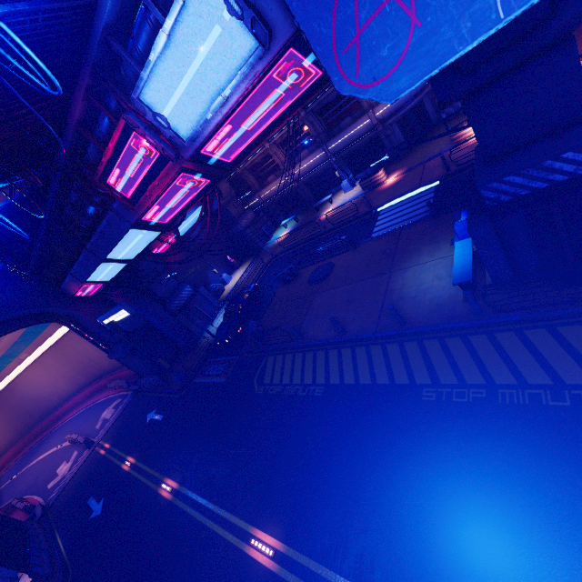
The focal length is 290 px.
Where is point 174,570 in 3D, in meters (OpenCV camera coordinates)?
(-4.27, 10.21, 10.62)

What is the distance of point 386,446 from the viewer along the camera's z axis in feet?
29.0

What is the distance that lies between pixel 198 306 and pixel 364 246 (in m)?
16.1

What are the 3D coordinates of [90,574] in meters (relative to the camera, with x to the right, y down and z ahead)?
(-9.26, 13.09, 13.45)

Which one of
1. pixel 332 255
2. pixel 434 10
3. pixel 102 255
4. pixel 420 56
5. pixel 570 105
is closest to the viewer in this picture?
pixel 434 10

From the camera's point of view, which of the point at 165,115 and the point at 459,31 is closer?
the point at 459,31

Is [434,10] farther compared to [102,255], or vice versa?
[102,255]

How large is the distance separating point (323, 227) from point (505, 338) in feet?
60.6

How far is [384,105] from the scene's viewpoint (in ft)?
74.4

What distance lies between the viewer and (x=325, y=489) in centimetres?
912

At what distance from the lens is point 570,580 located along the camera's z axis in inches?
202

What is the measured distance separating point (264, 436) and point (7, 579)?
18.5m

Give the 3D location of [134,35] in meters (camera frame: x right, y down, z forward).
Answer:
(-3.70, -6.01, 6.86)

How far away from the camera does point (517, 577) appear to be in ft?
18.1

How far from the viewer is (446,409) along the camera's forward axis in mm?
8461

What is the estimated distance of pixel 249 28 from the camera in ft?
17.4

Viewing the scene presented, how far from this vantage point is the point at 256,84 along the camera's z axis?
6.46 metres

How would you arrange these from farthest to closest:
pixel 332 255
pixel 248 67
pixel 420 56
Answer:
pixel 332 255 → pixel 248 67 → pixel 420 56

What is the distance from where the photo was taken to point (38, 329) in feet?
93.8

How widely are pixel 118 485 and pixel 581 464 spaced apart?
21534mm

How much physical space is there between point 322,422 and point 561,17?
12376mm

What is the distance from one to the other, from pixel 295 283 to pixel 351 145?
1420 centimetres

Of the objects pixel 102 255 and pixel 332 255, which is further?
pixel 332 255
